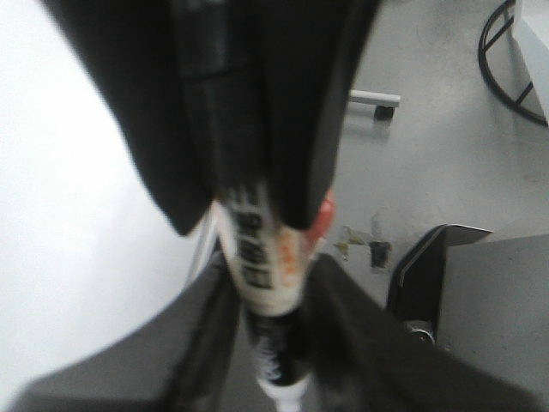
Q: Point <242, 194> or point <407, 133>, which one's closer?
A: Point <242, 194>
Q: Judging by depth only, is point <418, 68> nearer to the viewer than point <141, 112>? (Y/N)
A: N
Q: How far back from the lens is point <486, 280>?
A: 0.657 metres
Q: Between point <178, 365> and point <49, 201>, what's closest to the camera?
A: Point <178, 365>
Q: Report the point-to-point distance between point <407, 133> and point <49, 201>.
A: 1.123 metres
